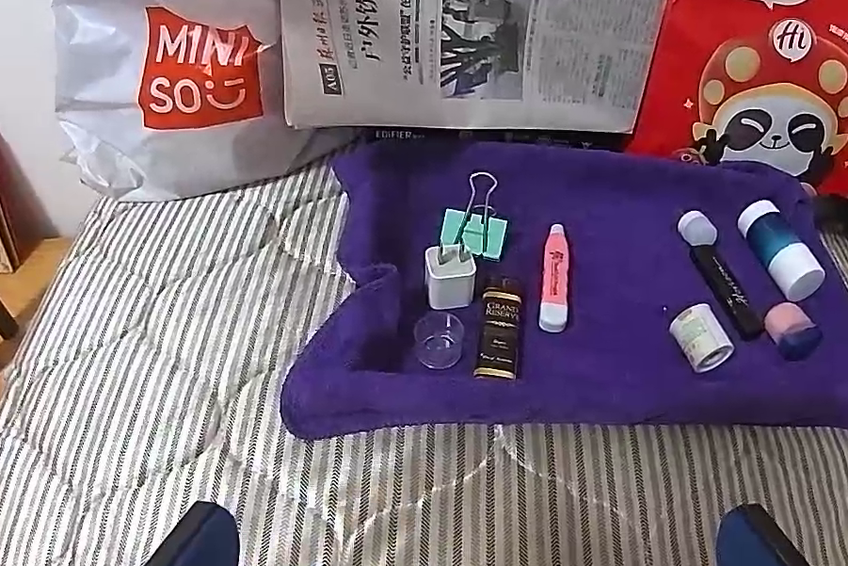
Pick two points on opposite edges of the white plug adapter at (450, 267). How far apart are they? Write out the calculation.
Real size ≈ 3.9 cm
Endpoints: (450, 245), (450, 310)
Size in pixels = 310 − 245 = 65 px
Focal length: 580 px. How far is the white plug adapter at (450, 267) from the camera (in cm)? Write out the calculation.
Distance = focal length × real size ÷ size in pixels = 580 × 3.9 ÷ 65 = 34.8 cm
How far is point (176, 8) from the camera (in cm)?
24.6
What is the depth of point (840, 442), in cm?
31.3
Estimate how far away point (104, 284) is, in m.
0.346
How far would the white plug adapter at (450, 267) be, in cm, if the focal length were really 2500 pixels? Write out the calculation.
Distance = focal length × real size ÷ size in pixels = 2500 × 3.9 ÷ 65 = 150.0 cm
